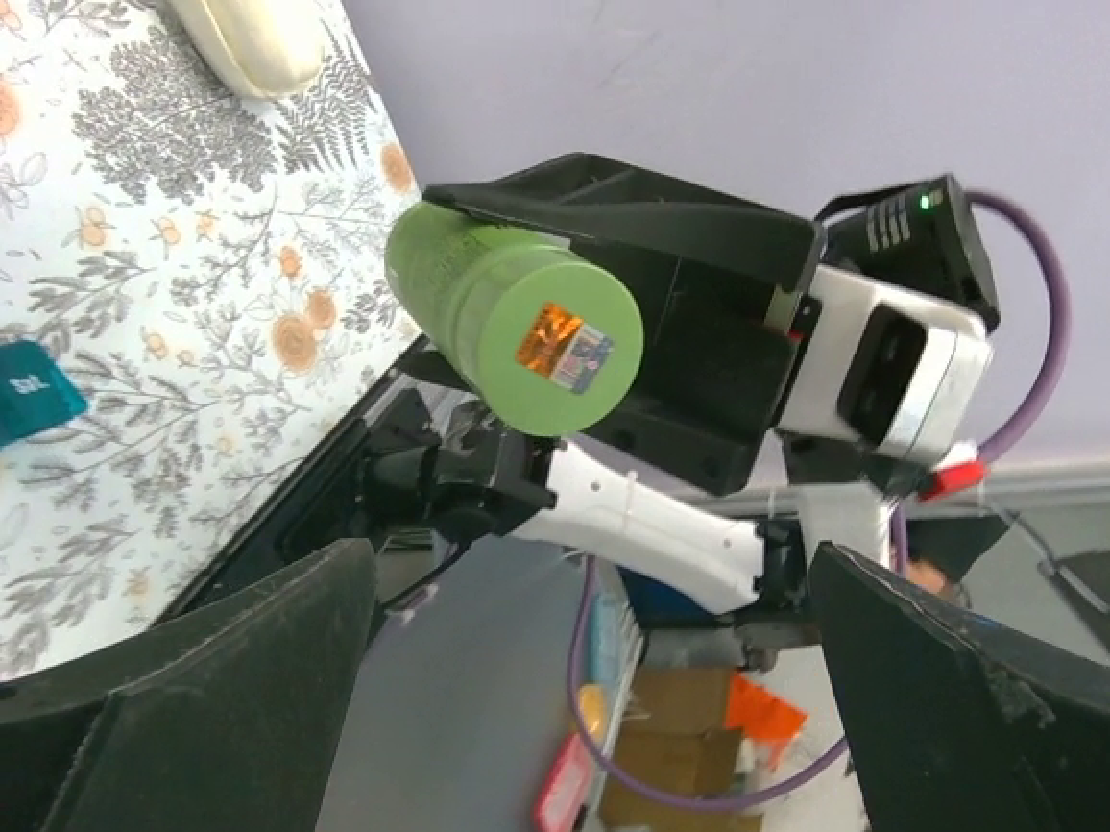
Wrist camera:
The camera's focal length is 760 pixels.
1. Do you know how wide the green pill bottle is in cm?
About 4.4 cm.
